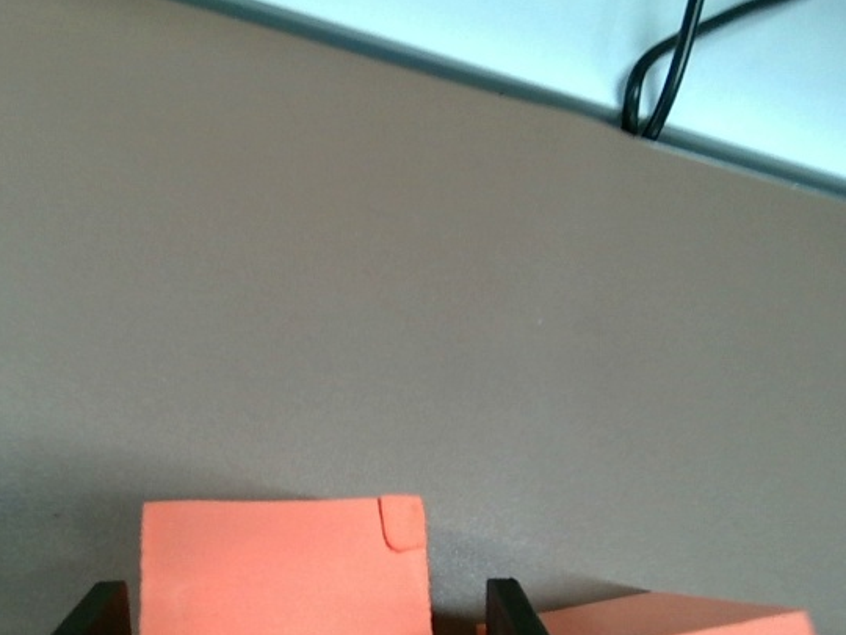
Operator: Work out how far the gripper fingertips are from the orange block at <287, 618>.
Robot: 4.0 cm
